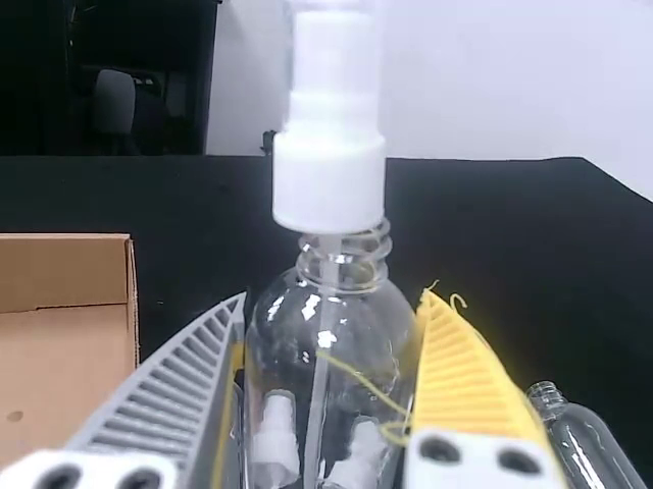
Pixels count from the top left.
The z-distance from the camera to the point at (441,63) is 97 centimetres.
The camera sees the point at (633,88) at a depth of 71 centimetres.
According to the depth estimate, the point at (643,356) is 38 centimetres from the camera.
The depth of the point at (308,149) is 10 centimetres.
